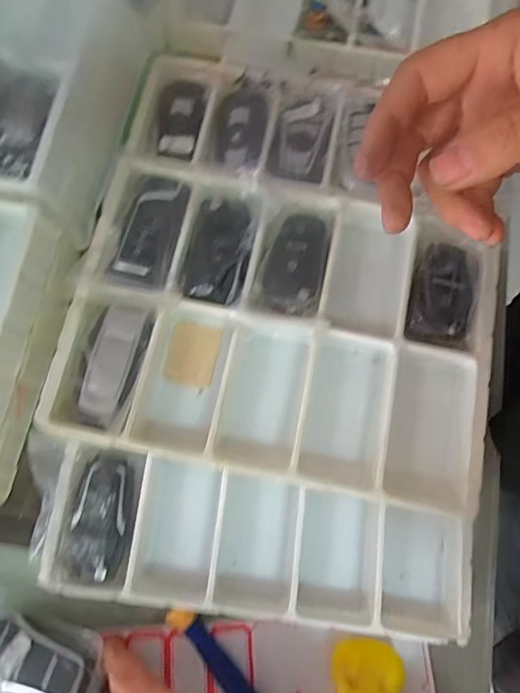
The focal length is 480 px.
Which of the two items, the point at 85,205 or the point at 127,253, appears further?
the point at 85,205

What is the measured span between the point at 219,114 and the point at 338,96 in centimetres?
8.6

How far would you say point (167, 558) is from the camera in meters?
0.288

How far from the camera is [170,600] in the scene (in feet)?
0.870

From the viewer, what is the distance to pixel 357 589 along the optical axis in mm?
282

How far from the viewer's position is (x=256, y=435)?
0.920 feet

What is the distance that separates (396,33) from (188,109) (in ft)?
0.523

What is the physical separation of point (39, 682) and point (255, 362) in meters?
0.198

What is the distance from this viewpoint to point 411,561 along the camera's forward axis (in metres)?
0.287

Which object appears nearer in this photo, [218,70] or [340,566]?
[340,566]

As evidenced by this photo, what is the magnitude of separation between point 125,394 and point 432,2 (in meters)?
0.383

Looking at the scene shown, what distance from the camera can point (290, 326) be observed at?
0.905ft

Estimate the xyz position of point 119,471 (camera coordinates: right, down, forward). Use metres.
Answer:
(-0.084, 0.075, 0.288)

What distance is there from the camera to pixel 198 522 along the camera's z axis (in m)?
0.301

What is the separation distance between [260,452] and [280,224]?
136mm

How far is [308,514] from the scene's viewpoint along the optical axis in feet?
0.983

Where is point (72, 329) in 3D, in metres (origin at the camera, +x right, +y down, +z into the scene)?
(-0.108, -0.010, 0.277)

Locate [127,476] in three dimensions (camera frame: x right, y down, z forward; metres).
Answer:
(-0.080, 0.078, 0.289)

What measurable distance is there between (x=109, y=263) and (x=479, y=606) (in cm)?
29.8

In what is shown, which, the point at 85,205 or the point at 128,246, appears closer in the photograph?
the point at 128,246

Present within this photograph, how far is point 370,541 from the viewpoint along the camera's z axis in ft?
0.958
